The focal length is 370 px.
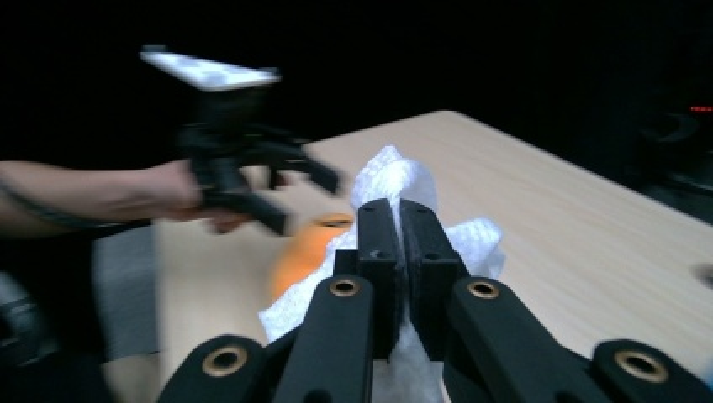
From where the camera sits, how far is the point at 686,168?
160.3 centimetres

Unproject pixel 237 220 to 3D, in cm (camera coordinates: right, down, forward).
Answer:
(-11.5, 1.9, 35.7)

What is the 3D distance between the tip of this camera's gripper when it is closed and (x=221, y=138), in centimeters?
24.5

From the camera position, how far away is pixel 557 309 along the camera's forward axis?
34.5 cm

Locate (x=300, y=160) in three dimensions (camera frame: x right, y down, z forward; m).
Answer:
(-0.050, -0.037, 0.327)

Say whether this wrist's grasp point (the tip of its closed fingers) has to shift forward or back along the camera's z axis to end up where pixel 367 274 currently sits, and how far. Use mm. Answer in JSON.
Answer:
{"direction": "back", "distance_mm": 35}

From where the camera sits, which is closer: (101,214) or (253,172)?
(101,214)

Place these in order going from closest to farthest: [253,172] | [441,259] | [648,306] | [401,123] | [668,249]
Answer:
1. [441,259]
2. [648,306]
3. [668,249]
4. [253,172]
5. [401,123]

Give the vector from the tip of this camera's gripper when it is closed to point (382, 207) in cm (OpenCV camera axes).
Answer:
(-0.1, -0.5, -0.9)

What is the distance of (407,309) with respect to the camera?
0.084 m

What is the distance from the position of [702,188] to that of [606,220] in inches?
64.14

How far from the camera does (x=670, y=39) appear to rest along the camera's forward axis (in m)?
1.250

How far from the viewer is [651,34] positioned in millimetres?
1283

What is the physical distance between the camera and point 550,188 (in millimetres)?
519

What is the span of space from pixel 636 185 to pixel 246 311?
1956 mm

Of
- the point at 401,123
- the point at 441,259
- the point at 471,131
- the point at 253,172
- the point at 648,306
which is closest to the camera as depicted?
the point at 441,259

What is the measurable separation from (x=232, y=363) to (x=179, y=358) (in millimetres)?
328

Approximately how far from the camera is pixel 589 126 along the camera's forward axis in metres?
1.547

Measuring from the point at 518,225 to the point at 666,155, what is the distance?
1658mm

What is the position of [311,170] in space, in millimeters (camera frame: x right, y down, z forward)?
(-39, -28, 327)

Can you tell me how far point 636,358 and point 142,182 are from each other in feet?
1.282

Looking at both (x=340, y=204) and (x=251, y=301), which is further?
(x=340, y=204)

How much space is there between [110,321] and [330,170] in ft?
4.208

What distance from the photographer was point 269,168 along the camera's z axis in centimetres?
35.0

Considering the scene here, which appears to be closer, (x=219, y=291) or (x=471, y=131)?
(x=219, y=291)

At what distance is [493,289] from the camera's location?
0.068 m

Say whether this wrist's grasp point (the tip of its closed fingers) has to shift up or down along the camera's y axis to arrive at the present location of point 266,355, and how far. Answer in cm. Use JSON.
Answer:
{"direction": "down", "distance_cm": 1.8}
